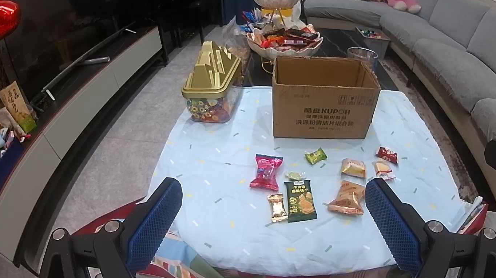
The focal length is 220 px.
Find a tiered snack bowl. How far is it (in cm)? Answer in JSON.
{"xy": [283, 40], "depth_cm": 74.4}
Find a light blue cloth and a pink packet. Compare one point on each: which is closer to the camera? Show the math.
Light blue cloth: pixel (221, 214), depth ≈ 38.0 cm
Pink packet: pixel (265, 172), depth ≈ 42.8 cm
Compare the depths: 38.0 < 42.8
Closer to the camera: light blue cloth
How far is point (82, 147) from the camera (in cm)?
94.2
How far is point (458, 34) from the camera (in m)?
1.331
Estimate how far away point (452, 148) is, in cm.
97.8
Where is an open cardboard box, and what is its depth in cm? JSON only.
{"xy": [325, 98], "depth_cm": 45.4}
